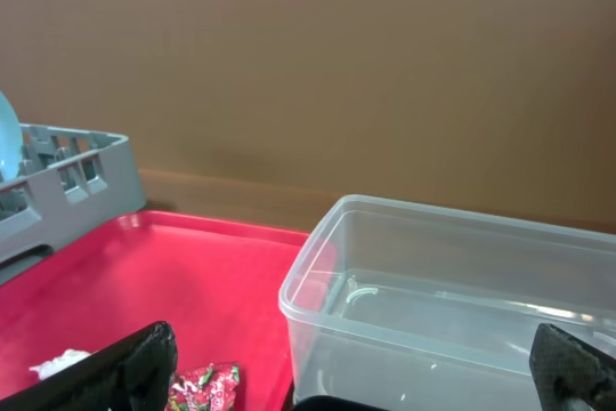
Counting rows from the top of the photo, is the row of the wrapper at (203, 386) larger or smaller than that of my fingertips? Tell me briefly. The row number is larger for the wrapper at (203, 386).
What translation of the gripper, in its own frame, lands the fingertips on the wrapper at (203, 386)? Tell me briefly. Shift 11.4 cm left, 16.9 cm down and 12.3 cm forward.
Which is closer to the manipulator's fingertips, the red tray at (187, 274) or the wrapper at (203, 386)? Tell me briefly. The wrapper is nearer.
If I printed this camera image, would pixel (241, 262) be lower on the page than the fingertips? No.
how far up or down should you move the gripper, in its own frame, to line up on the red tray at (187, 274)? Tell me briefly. It's 16.6 cm down.
